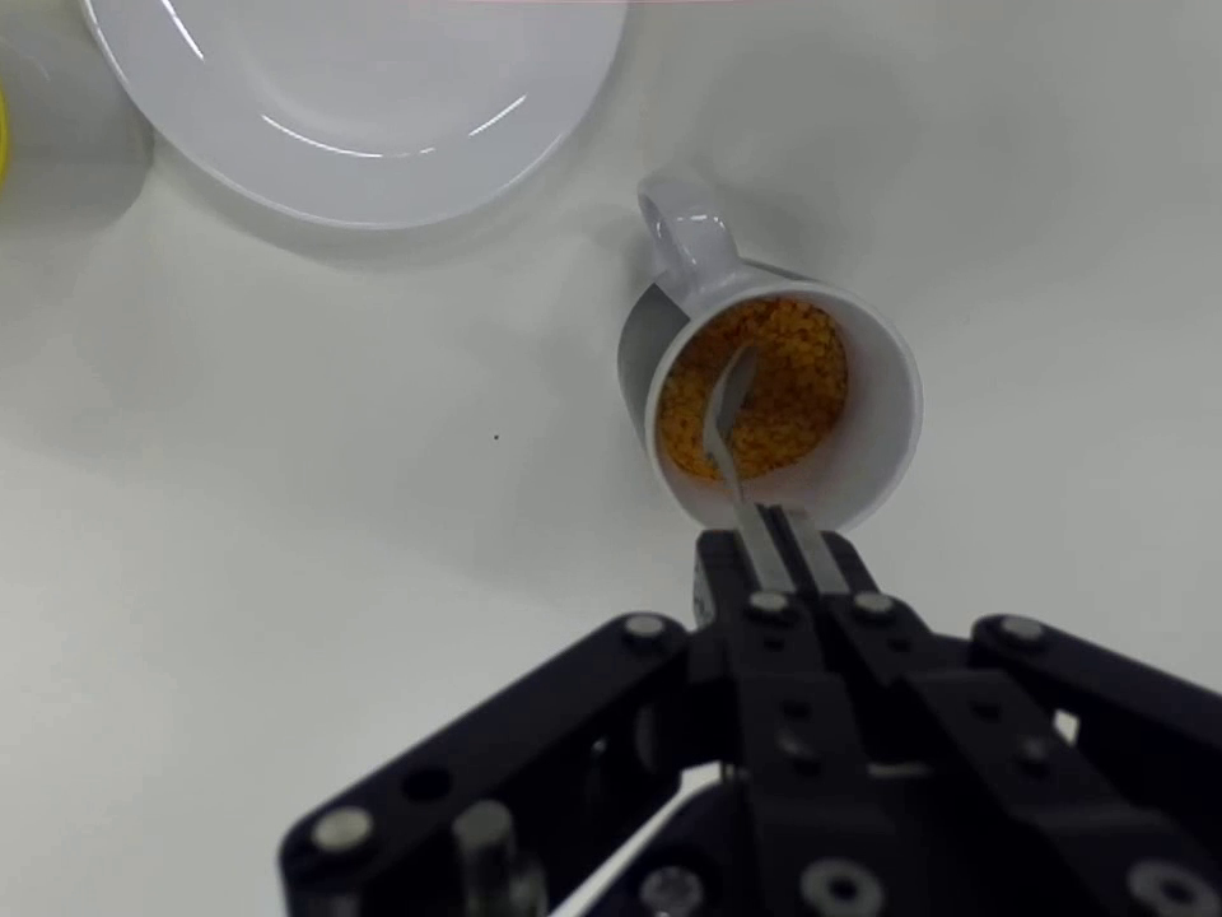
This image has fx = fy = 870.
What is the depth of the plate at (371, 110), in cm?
31.1
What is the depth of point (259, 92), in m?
0.32
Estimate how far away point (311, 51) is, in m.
0.32
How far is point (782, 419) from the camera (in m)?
0.32
